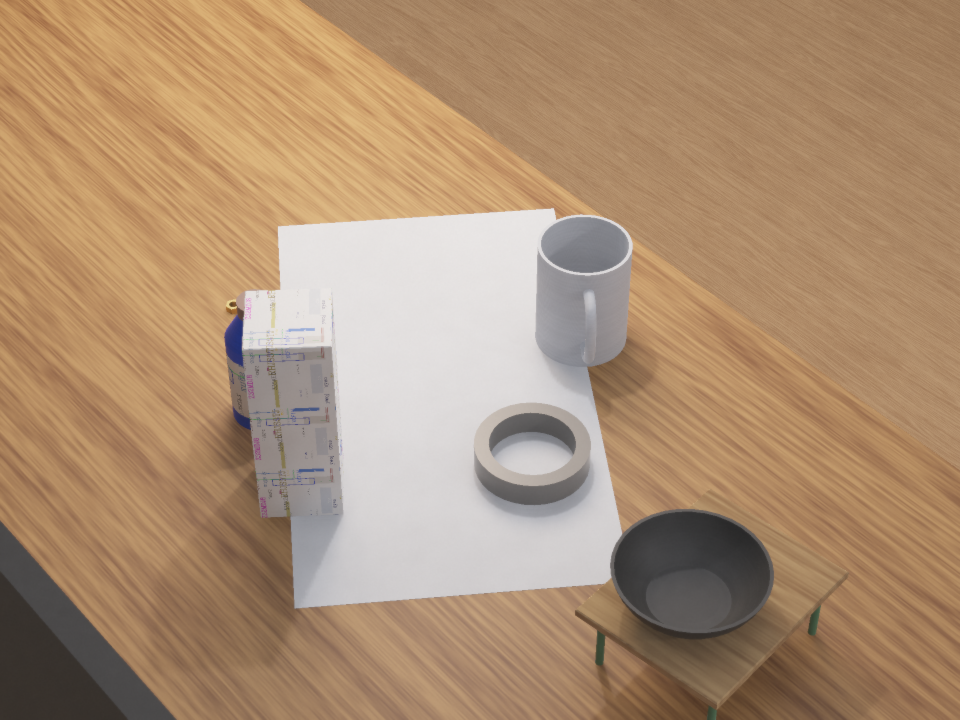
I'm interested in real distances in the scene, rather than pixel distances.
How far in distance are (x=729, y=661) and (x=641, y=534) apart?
12.2 centimetres

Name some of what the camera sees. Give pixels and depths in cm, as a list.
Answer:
- mug (582,301): 175.3 cm

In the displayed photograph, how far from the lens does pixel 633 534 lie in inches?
59.76

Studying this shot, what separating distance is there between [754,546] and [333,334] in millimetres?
378

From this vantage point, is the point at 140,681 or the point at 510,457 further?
the point at 510,457

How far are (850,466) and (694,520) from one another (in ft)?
0.798

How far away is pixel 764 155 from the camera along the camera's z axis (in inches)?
123.20

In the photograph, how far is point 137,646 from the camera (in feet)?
5.146

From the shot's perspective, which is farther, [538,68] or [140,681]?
[538,68]

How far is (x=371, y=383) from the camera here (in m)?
1.792

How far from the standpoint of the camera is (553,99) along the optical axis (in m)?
3.242

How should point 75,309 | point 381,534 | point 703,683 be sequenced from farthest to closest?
point 75,309, point 381,534, point 703,683

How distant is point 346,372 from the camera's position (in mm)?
1802

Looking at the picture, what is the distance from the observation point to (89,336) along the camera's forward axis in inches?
72.41

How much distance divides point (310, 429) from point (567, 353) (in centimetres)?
30.3

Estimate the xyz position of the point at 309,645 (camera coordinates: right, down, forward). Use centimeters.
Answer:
(-13.7, 22.9, 156.9)

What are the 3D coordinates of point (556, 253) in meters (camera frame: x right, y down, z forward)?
(0.071, -0.099, 1.812)

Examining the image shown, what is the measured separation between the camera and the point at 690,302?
1875 millimetres
